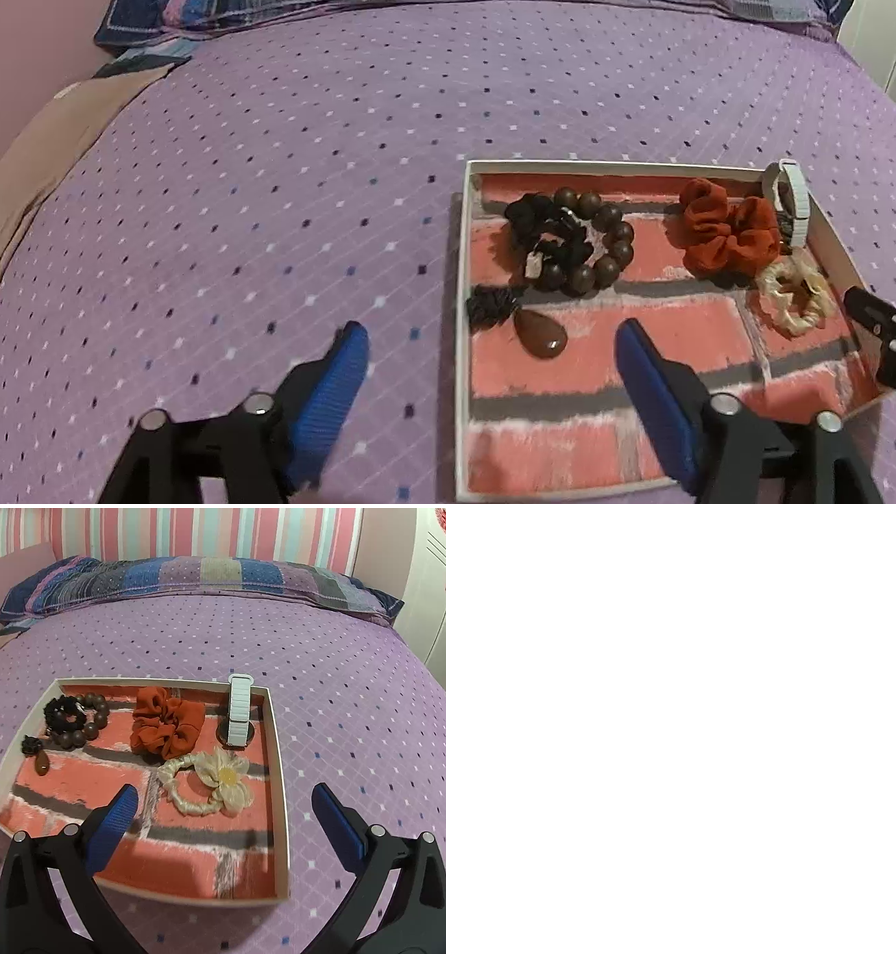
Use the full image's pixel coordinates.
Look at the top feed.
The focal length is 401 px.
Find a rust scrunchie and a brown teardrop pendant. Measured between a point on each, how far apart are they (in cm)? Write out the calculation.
Rust scrunchie: at (726, 237), depth ≈ 26.6 cm
Brown teardrop pendant: at (541, 334), depth ≈ 23.6 cm
Difference across the image ≈ 15.8 cm
Depth difference = 26.6 - 23.6 = 3.0 cm
Straight-line distance = √(difference across the image² + depth difference²) = √(15.8² + 3.0²) = 16.1 cm
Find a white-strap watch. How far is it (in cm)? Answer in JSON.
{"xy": [793, 202], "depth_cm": 27.4}
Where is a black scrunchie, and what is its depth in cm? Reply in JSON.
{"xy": [553, 237], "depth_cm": 27.6}
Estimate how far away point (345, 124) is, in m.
0.425
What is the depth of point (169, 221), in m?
0.317
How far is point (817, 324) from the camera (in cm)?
23.5
